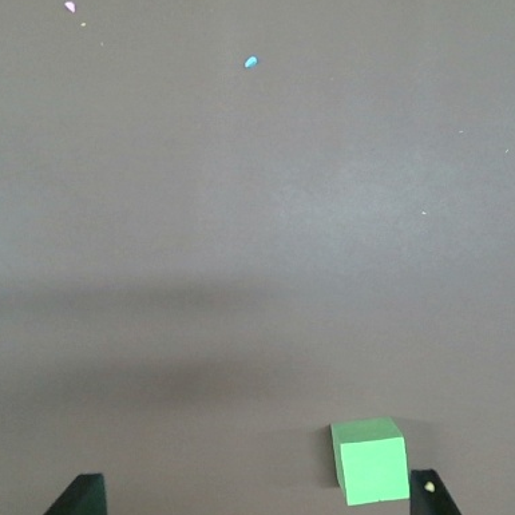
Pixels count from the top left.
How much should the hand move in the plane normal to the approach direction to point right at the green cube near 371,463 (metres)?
Right 0.085 m, then down 0.135 m
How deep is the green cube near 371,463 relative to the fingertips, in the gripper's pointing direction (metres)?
0.295 m
